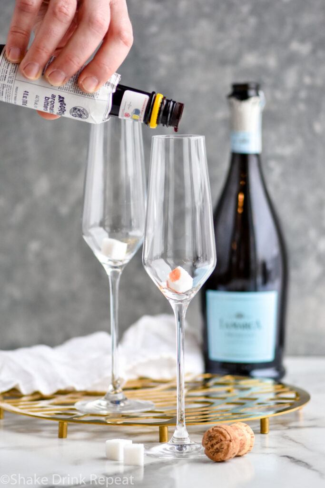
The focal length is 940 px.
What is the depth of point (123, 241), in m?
0.831
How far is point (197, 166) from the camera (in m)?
0.703
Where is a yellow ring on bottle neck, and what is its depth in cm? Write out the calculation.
Pixel: (155, 110)
Edge pixels: (151, 128), (160, 93)
Span in pixels = √((160 − 151)² + (128 − 93)²) = 36 px
Real span ≈ 2.9 cm
Depth = focal length × real span ÷ span in pixels = 940 × 2.9 ÷ 36 = 75.7 cm
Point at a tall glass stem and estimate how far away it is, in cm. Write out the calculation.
Pixel: (180, 375)
Edge pixels: (179, 302), (180, 443)
Span in pixels = √((180 − 179)² + (443 − 302)²) = 141 px
Real span ≈ 10.7 cm
Depth = focal length × real span ÷ span in pixels = 940 × 10.7 ÷ 141 = 71.3 cm
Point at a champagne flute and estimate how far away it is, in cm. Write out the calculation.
Pixel: (179, 249)
Edge pixels: (179, 135), (179, 457)
Span in pixels = 457 − 135 = 322 px
Real span ≈ 24.0 cm
Depth = focal length × real span ÷ span in pixels = 940 × 24.0 ÷ 322 = 70.1 cm
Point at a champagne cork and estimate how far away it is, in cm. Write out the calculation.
Pixel: (227, 441)
Edge pixels: (203, 447), (253, 434)
Span in pixels = √((253 − 203)² + (447 − 434)²) = 52 px
Real span ≈ 3.9 cm
Depth = focal length × real span ÷ span in pixels = 940 × 3.9 ÷ 52 = 70.5 cm
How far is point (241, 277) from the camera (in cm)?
101.2
